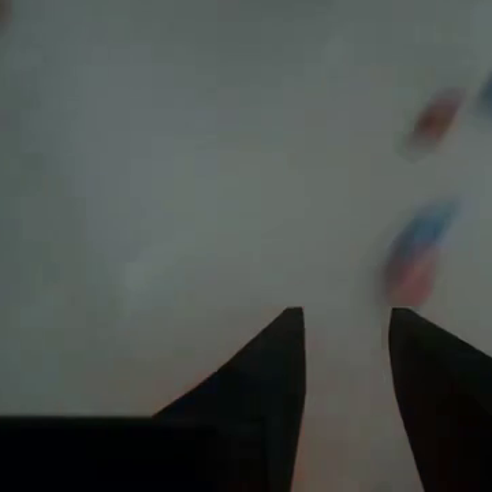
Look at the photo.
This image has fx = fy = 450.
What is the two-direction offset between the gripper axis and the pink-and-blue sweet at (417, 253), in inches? 2.2 in right, 1.7 in down
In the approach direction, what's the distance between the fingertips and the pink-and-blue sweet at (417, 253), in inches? About 6.2 in
